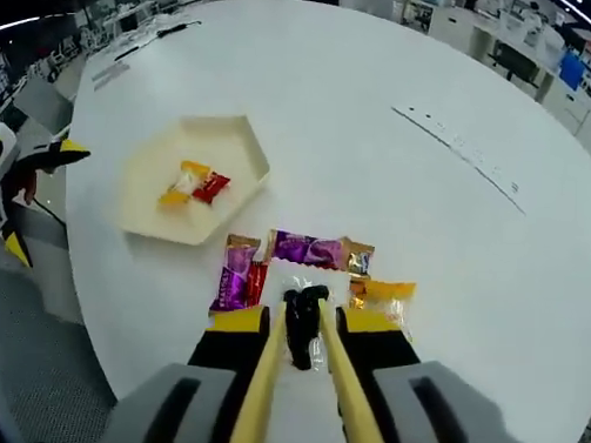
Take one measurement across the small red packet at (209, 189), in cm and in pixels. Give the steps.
Physical size ~ 4.2 cm
Edge pixels: (199, 200), (224, 176)
Apparent size = sqrt((224 - 199)**2 + (200 - 176)**2) = 35 px
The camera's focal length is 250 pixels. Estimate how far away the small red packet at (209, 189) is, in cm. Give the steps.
Distance = focal length * physical size / apparent size = 250 * 4.2 / 35 = 30.0 cm
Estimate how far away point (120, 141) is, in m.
0.363
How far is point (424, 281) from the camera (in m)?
0.229
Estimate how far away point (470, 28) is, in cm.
133.1
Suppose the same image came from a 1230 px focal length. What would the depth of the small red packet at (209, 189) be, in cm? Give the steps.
Distance = focal length * physical size / apparent size = 1230 * 4.2 / 35 = 147.6 cm
